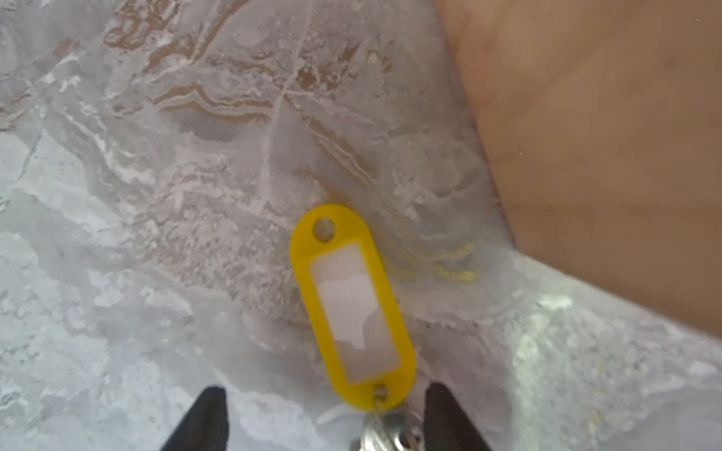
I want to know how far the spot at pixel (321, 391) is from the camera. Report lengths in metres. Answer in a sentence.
From where the picture was taken, the spot at pixel (321, 391) is about 0.120 m away.
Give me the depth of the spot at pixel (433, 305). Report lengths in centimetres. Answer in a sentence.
The camera is separated from the spot at pixel (433, 305) by 11.7 cm.
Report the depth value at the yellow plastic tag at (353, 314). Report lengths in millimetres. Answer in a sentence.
The z-distance from the camera to the yellow plastic tag at (353, 314) is 118 mm.
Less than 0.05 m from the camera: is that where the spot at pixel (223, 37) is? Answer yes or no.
no
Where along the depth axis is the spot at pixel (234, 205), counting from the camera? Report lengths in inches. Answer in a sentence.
The range from the camera to the spot at pixel (234, 205) is 4.7 in.
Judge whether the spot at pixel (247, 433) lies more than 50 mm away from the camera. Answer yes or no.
yes
